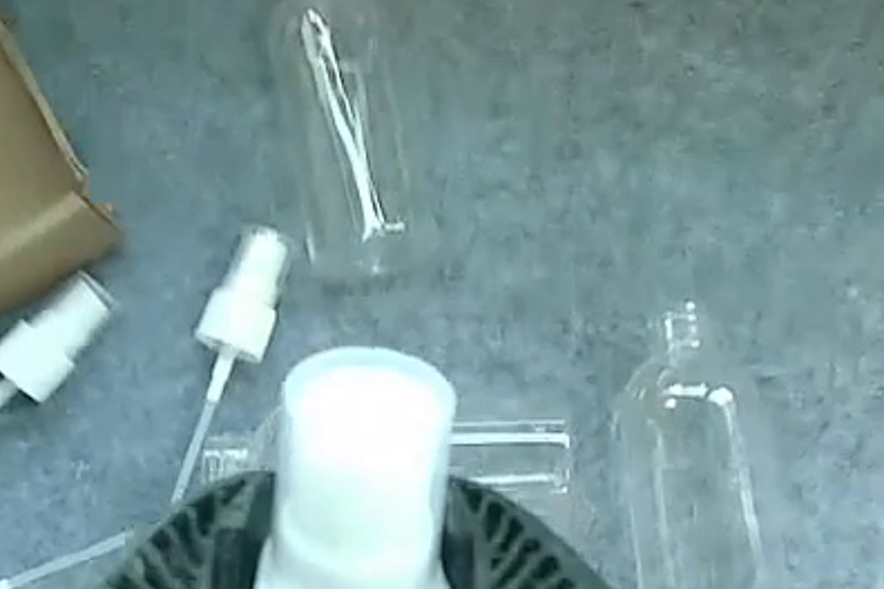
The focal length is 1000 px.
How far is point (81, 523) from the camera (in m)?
0.325
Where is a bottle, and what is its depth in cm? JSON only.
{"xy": [358, 163], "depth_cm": 34.5}
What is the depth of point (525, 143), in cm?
34.3
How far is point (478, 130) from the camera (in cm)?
34.5
